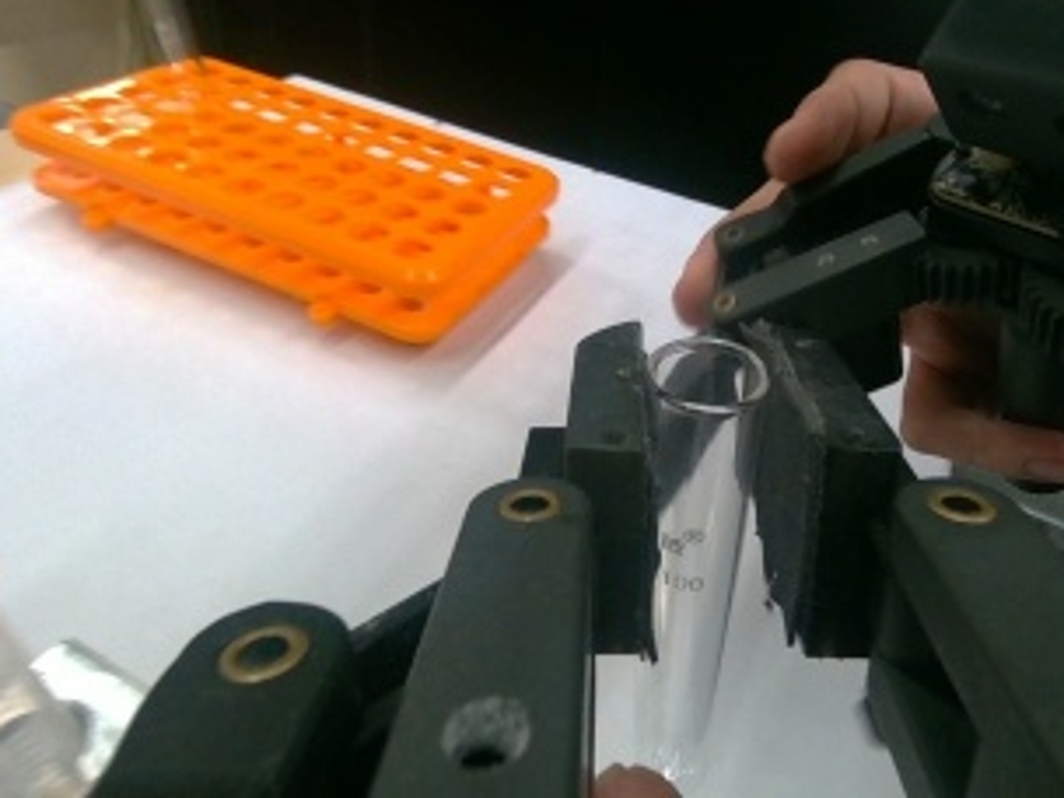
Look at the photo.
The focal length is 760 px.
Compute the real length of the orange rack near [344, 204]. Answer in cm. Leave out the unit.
24.7

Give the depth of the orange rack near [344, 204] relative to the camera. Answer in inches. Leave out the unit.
13.4

